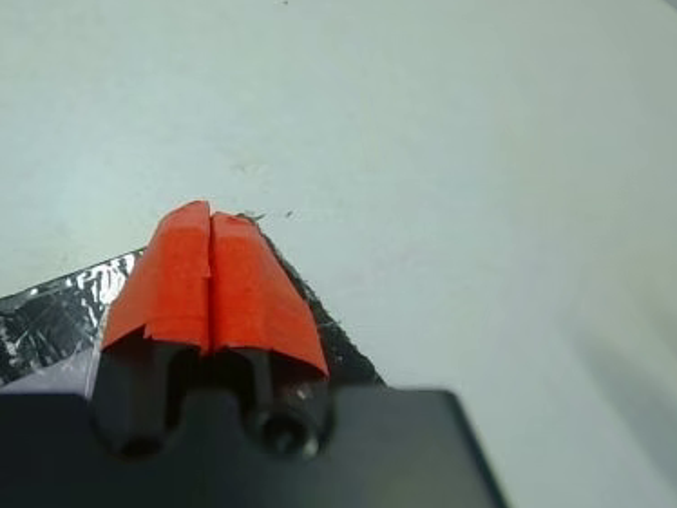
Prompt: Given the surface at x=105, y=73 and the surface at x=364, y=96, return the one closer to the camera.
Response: surface at x=105, y=73

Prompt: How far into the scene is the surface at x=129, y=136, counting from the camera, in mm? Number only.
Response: 161

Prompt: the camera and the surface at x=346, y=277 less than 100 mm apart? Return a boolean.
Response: False

